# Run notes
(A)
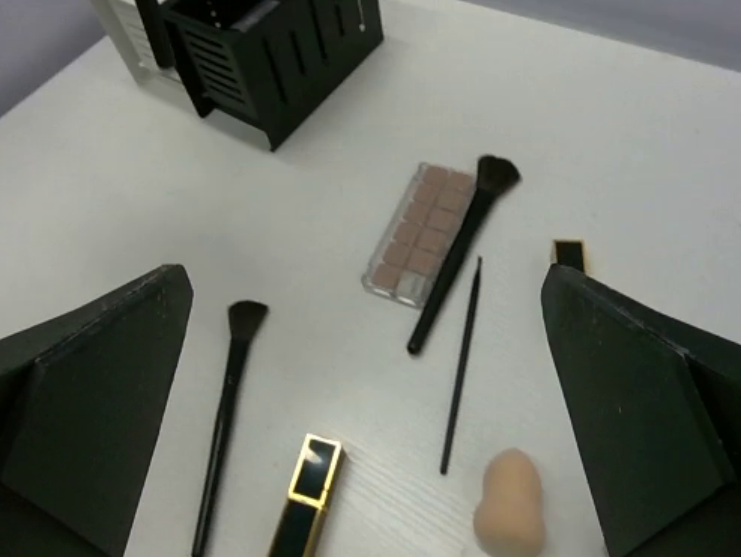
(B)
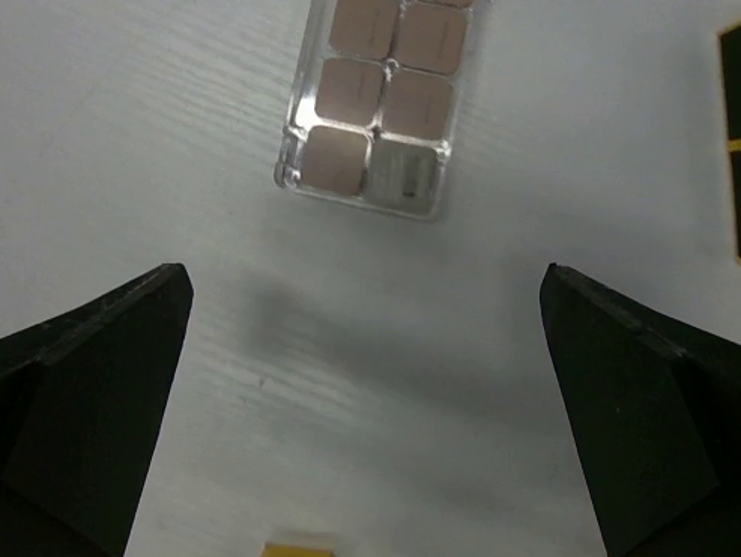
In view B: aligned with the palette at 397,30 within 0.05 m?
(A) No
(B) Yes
B
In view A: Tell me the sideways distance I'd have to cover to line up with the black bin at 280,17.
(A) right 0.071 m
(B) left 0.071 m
B
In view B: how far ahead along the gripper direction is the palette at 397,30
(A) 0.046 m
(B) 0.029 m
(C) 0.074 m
C
